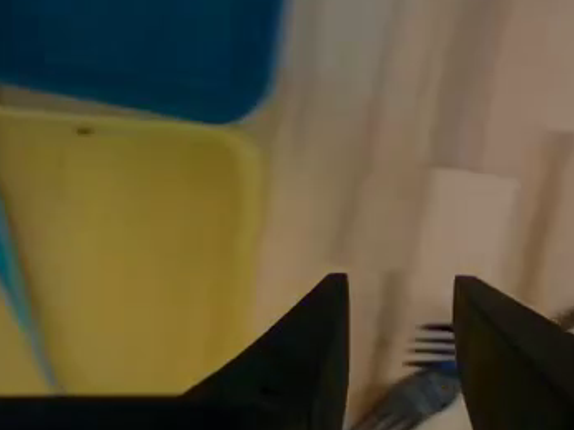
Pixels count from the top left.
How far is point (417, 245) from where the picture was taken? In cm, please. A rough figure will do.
That's 24 cm.
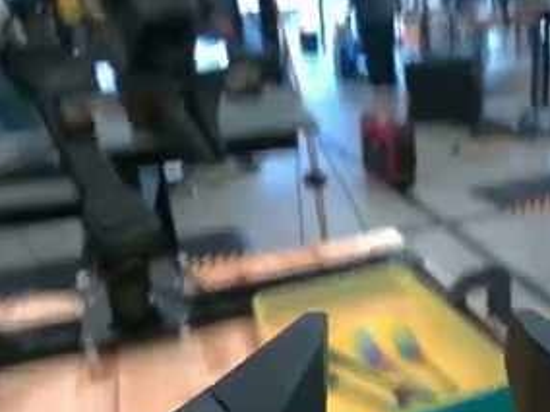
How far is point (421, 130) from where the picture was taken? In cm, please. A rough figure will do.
That's 480 cm.
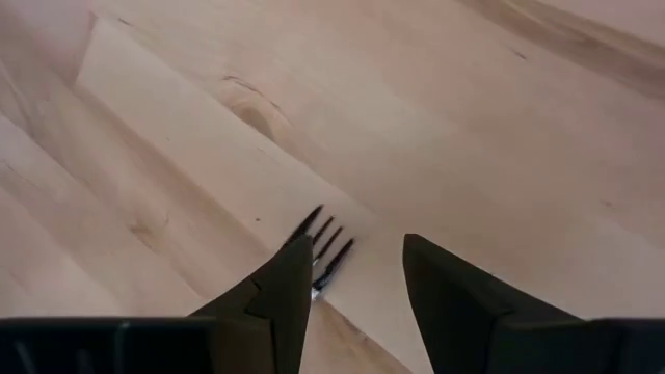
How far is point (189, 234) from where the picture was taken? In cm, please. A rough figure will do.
That's 18 cm.
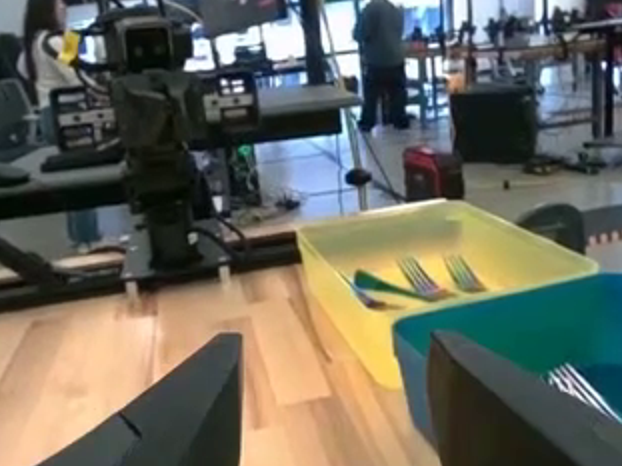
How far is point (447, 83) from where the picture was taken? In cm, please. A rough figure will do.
That's 512 cm.
